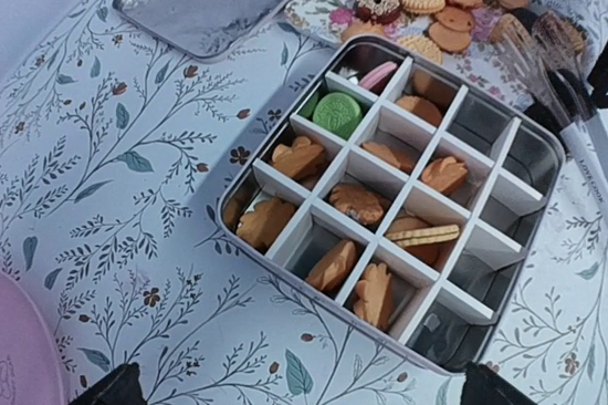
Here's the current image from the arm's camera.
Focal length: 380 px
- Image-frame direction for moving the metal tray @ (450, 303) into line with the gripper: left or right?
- Left
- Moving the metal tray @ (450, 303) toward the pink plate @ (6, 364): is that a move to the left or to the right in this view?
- Left
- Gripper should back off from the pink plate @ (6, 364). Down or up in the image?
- Up
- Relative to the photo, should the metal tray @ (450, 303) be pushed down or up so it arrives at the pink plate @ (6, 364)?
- Down
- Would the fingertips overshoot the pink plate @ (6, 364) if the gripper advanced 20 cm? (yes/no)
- Yes
